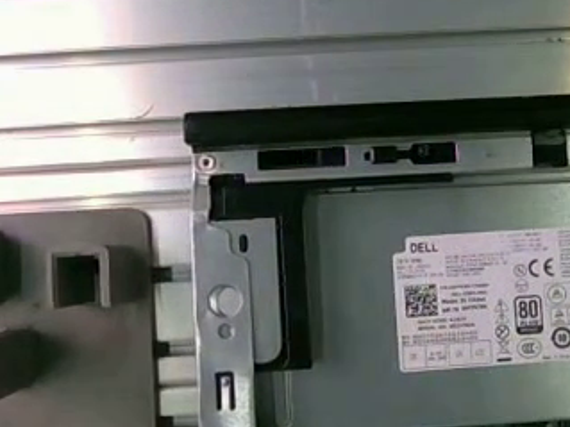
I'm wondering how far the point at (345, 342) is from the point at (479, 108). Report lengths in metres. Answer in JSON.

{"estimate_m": 0.083}

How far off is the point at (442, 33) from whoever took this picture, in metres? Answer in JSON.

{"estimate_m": 0.386}

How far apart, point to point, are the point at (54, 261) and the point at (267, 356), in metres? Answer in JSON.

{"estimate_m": 0.169}

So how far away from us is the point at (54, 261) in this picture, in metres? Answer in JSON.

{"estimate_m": 0.342}

